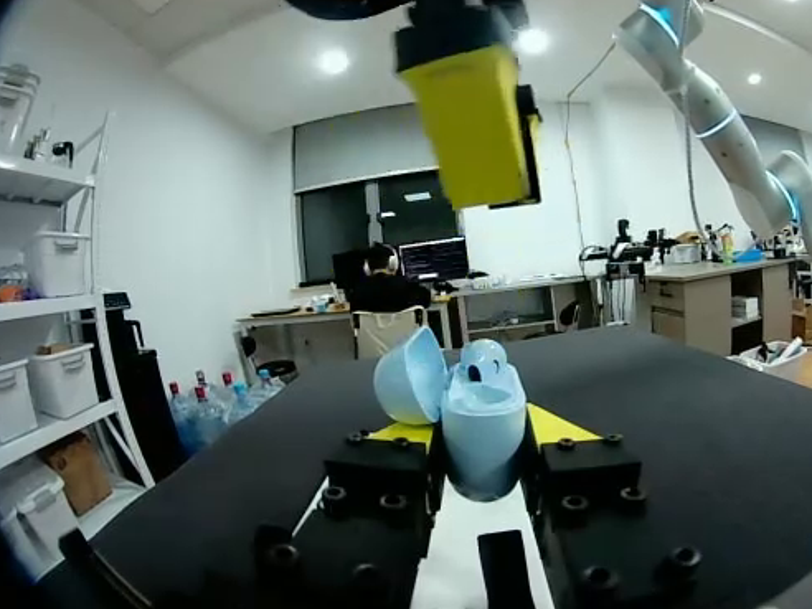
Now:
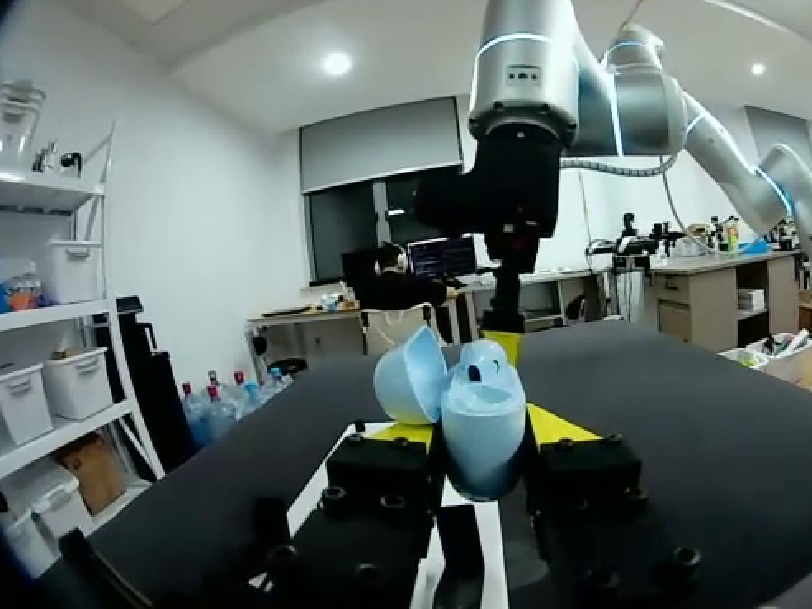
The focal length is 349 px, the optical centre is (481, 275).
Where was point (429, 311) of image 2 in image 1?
[422, 314]
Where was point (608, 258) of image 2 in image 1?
[601, 264]
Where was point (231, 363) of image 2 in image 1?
[219, 364]
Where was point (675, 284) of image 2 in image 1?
[670, 291]
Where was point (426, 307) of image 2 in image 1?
[418, 311]
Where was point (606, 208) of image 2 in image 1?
[600, 215]
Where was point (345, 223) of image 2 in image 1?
[337, 224]
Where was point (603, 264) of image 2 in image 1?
[596, 271]
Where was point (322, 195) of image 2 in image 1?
[314, 195]
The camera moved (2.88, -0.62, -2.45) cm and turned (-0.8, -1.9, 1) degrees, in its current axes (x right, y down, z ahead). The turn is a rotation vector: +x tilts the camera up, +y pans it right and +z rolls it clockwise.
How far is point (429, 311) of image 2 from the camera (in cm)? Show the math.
In image 1: (422, 314)
Lens distortion: small
With the camera's turn undone = (422, 314) rotated by (0.8, 1.9, -1) degrees = (435, 310)
Parallax in x = 435 − 429 = 6 px, too small to triangulate
Depth by eye ≈ 189.9 cm
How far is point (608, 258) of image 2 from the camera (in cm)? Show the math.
In image 1: (601, 264)
Lens distortion: small
With the camera's turn undone = (601, 264) rotated by (0.8, 1.9, -1) degrees = (614, 257)
Parallax in x = 614 − 608 = 6 px, too small to triangulate
Depth by eye ≈ 252.2 cm
